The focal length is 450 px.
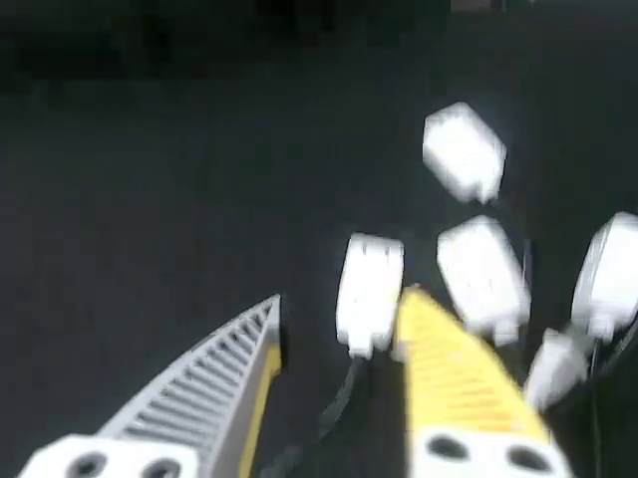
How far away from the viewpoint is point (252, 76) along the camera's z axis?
0.38 metres

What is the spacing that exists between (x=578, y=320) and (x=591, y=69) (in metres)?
0.21

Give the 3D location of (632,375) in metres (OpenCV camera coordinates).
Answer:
(0.155, 0.068, 0.217)

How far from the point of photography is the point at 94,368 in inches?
10.00

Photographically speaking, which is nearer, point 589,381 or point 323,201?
point 589,381

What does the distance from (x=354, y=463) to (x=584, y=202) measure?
0.655ft

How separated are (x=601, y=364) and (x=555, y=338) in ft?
0.07

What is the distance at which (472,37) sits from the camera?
0.37 meters

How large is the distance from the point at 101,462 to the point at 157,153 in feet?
0.98

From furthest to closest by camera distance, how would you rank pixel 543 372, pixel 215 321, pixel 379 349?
1. pixel 215 321
2. pixel 379 349
3. pixel 543 372

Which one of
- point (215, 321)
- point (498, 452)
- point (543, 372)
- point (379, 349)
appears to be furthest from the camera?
point (215, 321)

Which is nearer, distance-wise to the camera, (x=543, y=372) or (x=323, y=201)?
(x=543, y=372)

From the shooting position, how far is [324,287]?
263mm

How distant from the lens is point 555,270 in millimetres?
251

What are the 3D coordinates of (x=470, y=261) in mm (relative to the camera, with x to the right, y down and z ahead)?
(85, 14, 238)

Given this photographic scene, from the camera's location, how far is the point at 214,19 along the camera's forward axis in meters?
0.42

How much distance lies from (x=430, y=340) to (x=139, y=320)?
0.21m

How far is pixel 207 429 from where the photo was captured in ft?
0.26

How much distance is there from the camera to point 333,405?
227mm

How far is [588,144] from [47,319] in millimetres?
357

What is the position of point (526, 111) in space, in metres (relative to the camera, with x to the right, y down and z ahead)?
(0.152, -0.086, 0.318)

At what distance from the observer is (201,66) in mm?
396

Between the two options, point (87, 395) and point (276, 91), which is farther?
point (276, 91)
